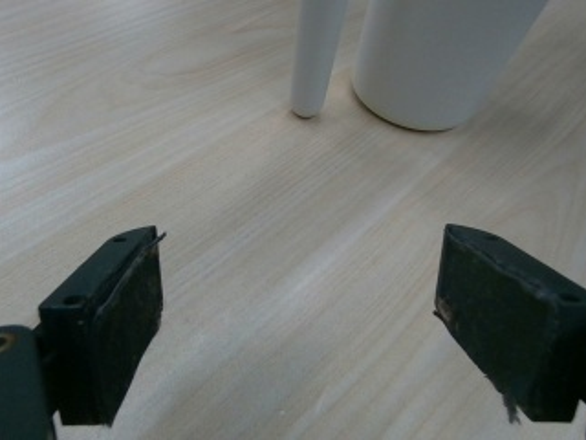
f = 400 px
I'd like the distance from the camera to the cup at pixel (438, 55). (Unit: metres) Roughly 0.180 m
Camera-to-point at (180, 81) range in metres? Roughly 0.213 m
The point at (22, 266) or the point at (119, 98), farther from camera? The point at (119, 98)
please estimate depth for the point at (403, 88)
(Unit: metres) Roughly 0.196 m
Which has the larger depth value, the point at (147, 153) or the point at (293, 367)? The point at (147, 153)
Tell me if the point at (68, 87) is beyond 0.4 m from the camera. No
